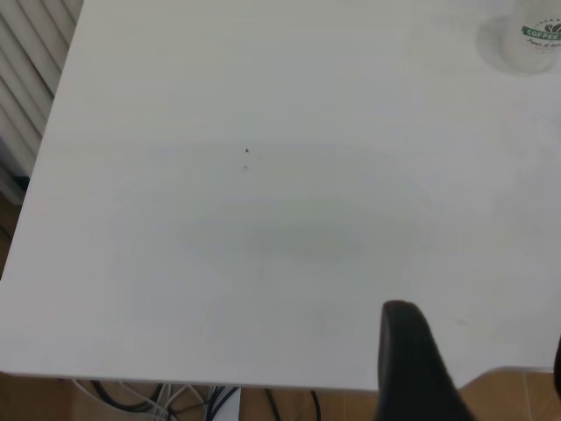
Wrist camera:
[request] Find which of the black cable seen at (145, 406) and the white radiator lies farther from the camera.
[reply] The black cable, it's more distant.
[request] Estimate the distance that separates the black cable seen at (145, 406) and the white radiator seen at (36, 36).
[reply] It comes to 33.9 inches.
